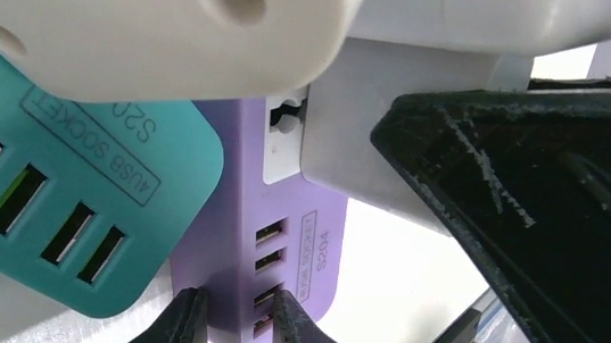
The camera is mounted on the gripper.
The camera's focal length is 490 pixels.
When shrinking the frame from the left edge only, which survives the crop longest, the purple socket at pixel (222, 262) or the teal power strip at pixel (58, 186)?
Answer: The purple socket
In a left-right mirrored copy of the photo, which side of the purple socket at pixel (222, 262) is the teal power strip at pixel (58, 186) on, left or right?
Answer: Right
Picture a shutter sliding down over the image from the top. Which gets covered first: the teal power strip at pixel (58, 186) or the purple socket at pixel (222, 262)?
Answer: The teal power strip
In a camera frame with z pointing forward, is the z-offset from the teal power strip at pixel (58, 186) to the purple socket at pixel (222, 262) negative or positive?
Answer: Positive
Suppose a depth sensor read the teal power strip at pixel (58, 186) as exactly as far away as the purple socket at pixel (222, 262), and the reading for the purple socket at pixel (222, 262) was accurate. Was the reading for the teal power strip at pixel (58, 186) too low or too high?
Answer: Too high
